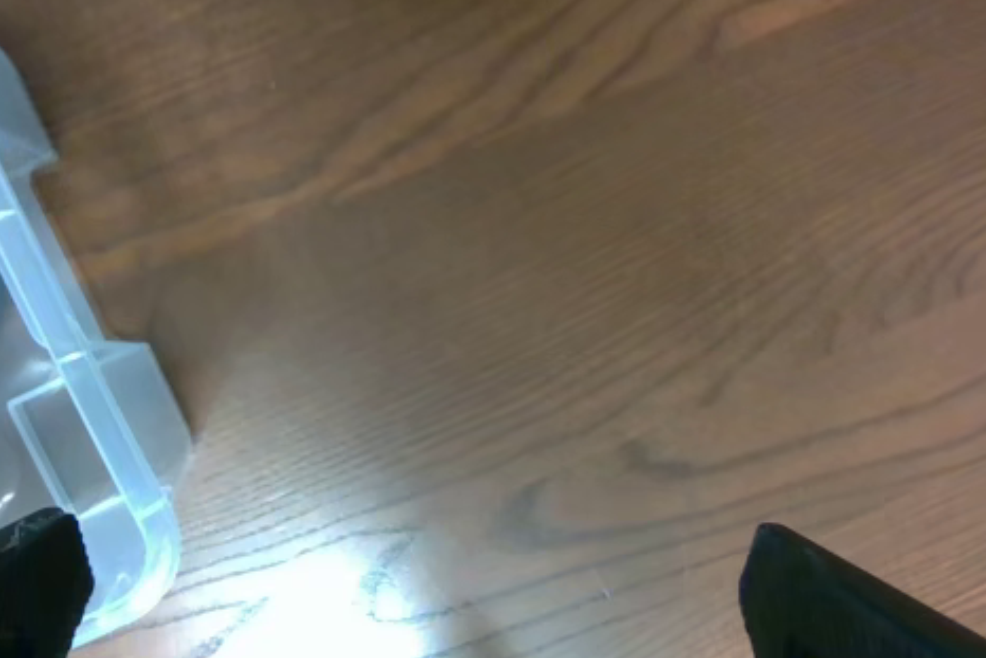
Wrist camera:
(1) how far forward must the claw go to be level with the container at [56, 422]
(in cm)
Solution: Roughly 21.9 cm.
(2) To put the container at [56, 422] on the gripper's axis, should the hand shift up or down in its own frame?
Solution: Down.
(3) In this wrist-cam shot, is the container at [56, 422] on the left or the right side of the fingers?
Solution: Left.
